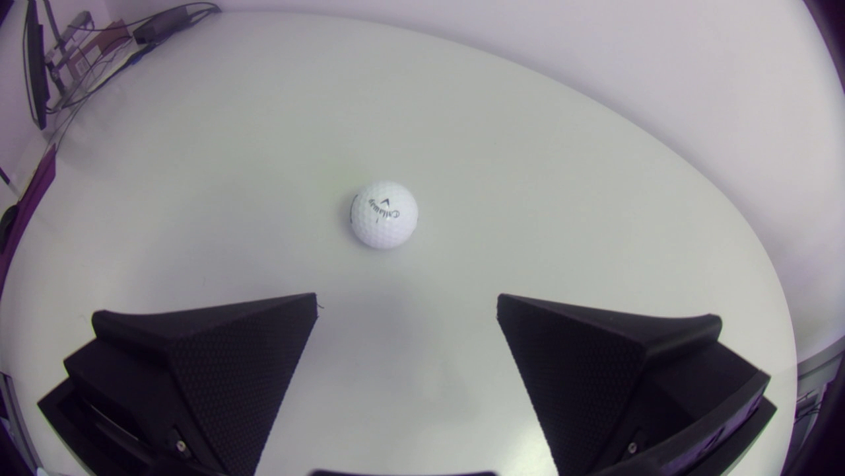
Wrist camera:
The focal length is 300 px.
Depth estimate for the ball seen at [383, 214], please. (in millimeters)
173 millimeters
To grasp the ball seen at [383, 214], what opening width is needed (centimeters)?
4.1 centimeters
